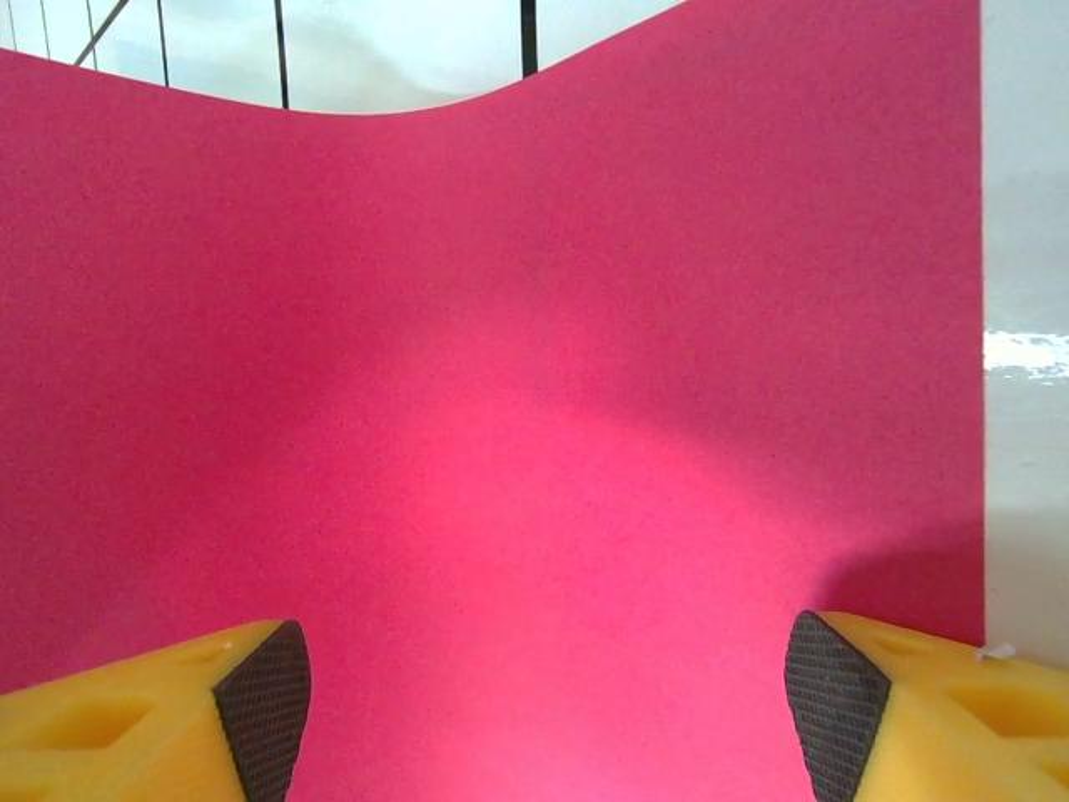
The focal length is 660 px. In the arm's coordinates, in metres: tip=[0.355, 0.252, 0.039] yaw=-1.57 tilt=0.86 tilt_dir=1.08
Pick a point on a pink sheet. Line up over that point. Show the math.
Pink sheet: at (552, 383)
Where the gripper would land: (663, 597)
Offset right in the picture ~ -0.024 m
Offset up in the picture ~ 0.035 m
Picture right, in the arm's axes = (cos(yaw), sin(yaw)) = (cos(-1.57), sin(-1.57)) = (0.001, -1.000)
Picture up, in the arm's axes = (-sin(yaw), cos(yaw)) = (1.000, 0.001)
Move = offset right * picture right + offset up * picture up = -0.024 * (0.001, -1.000) + 0.035 * (1.000, 0.001) = (0.035, 0.024) m
New position = tip + move = (0.355, 0.252) + (0.035, 0.024) = (0.390, 0.276) m
Length of the move = sqrt(0.035**2 + 0.024**2) = 0.042 m
Lined up before the move (within 0.02 m)? 0.042 >= 0.02, so no
